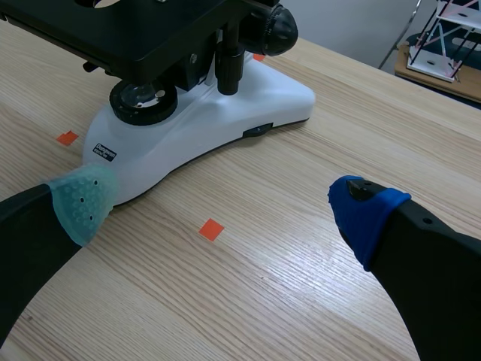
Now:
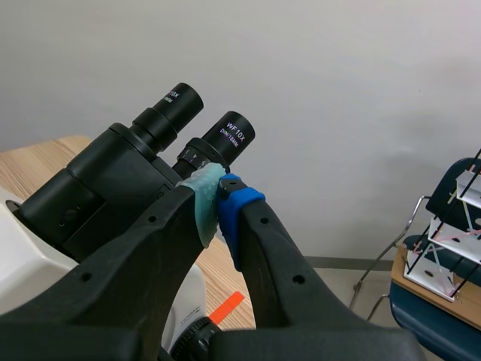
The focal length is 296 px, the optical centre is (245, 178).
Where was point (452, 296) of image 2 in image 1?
[452, 77]
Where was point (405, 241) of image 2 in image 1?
[407, 39]
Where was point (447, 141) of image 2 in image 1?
out of view
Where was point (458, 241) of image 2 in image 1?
[466, 16]
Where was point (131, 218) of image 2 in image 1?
out of view
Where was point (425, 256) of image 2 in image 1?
[426, 48]
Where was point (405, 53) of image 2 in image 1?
out of view
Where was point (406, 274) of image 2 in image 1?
[410, 65]
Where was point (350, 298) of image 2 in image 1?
hidden
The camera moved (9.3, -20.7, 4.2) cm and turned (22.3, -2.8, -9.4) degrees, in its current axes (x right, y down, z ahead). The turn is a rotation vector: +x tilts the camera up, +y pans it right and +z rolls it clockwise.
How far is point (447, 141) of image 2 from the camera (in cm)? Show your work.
Same point in image 1: out of view, so can't triangulate
Depth ≈ 110.3 cm
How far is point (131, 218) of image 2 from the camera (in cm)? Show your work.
Same point in image 1: out of view, so can't triangulate
Depth ≈ 16.2 cm
